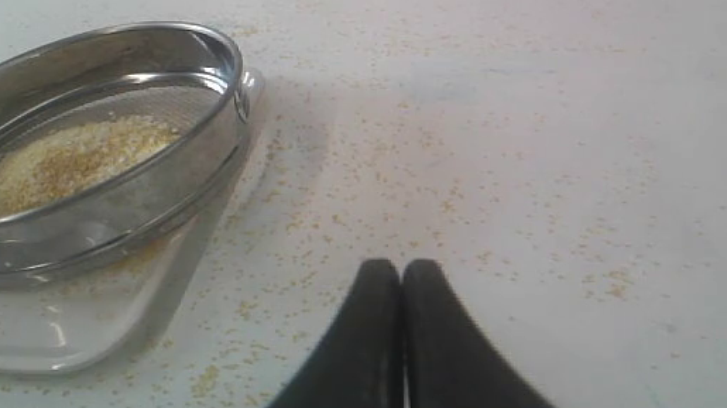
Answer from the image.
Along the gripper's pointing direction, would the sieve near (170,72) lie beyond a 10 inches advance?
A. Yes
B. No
A.
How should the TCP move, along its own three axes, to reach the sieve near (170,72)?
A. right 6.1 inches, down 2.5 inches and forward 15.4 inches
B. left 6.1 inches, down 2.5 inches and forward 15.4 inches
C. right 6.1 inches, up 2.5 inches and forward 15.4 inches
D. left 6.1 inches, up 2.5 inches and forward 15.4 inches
B.
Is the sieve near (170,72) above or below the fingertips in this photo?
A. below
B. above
B.
